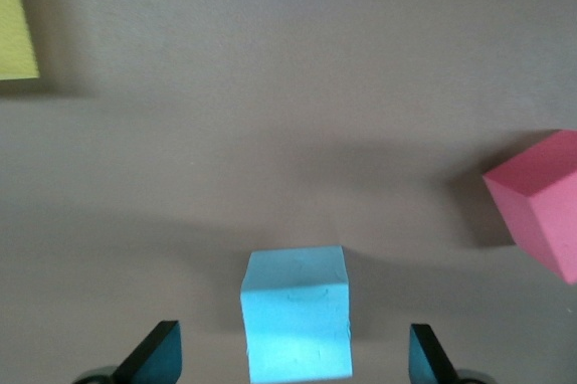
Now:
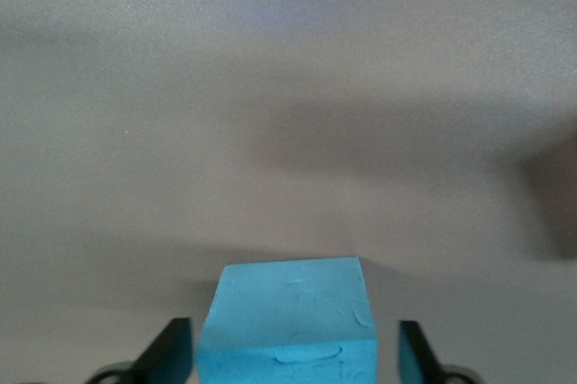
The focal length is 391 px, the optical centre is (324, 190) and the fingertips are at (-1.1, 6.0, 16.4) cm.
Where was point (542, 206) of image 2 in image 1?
[462, 211]
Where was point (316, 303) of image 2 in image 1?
[312, 268]
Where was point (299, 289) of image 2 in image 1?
[302, 262]
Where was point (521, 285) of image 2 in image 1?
[453, 266]
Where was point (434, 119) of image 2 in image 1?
[388, 153]
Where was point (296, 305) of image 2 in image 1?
[300, 269]
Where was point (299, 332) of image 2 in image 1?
[302, 281]
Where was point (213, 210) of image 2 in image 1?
[246, 214]
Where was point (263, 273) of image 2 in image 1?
[278, 255]
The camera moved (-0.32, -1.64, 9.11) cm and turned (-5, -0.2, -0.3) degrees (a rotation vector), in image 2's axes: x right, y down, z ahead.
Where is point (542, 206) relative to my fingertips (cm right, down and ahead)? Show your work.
Match in image 1: (462, 211)
Lens distortion: small
Corrected for the turn = (462, 211) rotated by (5, 0.2, 0.3) degrees = (463, 178)
Shift in x = 463 - 542 = -79 px
Pixels from centre = 463 - 324 = 139 px
Depth = (focal length · move right - pixels from centre · move ahead) / shift = (391 · (-0.32) - 139 · 9.11) / (-79) = (-125.12 - 1266.29) / (-79) = -1391.41 / (-79) = 17.6 cm
Right of the camera = (x - centre x) · depth / focal length = (542 - 324) · 17.6 / 391 = 9.8 cm
Down from the camera = (y - centre y) · depth / focal length = (206 - 190) · 17.6 / 391 = 0.7 cm
Offset = (right, down, depth) - fingertips = (9.8, 0.7, 17.6) - (-1.1, 6.0, 16.4) = (10.9, -5.3, 1.2) cm
Between the fingers? no
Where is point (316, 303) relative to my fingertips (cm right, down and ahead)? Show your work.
Match in image 1: (312, 268)
Lens distortion: small
Corrected for the turn = (312, 268) rotated by (5, 0.2, 0.3) degrees = (313, 233)
Shift in y = 233 - 303 = -70 px
Pixels from centre = 233 - 190 = 43 px
Depth = (focal length · move down - pixels from centre · move ahead) / shift = (391 · (-1.64) - 43 · 9.11) / (-70) = (-641.24 - 391.73) / (-70) = -1032.97 / (-70) = 14.8 cm
Right of the camera = (x - centre x) · depth / focal length = (316 - 324) · 14.8 / 391 = -0.3 cm
Down from the camera = (y - centre y) · depth / focal length = (303 - 190) · 14.8 / 391 = 4.3 cm
Offset = (right, down, depth) - fingertips = (-0.3, 4.3, 14.8) - (-1.1, 6.0, 16.4) = (0.8, -1.7, -1.6) cm
Between the fingers? no
